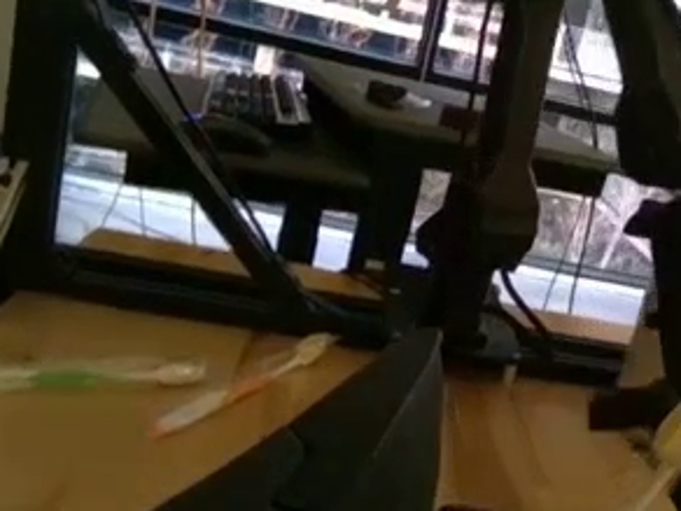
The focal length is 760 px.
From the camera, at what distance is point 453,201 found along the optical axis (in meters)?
0.65

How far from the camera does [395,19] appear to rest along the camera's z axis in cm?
351.2

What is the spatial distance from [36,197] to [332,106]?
1.910 ft

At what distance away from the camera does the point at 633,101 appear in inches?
17.66

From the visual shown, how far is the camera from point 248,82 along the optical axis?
1.35m

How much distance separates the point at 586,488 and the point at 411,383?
0.49 m

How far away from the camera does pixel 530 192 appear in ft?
2.09

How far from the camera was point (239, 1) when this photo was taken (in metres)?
3.58

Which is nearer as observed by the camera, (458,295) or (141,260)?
(458,295)

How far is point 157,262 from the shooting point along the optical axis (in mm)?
737

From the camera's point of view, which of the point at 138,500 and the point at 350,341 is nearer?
the point at 138,500

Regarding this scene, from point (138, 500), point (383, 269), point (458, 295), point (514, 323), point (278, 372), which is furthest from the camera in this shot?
point (383, 269)

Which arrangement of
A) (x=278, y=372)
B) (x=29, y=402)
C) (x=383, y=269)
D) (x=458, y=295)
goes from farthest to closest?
(x=383, y=269) > (x=458, y=295) > (x=278, y=372) > (x=29, y=402)

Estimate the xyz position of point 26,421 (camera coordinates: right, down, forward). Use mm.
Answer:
(-183, 99, 508)

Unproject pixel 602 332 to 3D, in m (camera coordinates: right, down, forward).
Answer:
(0.278, 0.083, 0.769)

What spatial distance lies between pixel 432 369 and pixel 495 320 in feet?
2.12

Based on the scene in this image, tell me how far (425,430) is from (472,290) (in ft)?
1.92

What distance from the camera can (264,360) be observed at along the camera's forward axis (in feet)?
2.04

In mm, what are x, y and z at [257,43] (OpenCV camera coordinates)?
(-366, -989, 3618)

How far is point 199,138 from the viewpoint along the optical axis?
73.1cm

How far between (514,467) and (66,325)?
0.36 meters

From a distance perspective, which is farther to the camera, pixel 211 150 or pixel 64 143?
pixel 211 150

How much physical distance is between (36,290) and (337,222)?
1.564ft
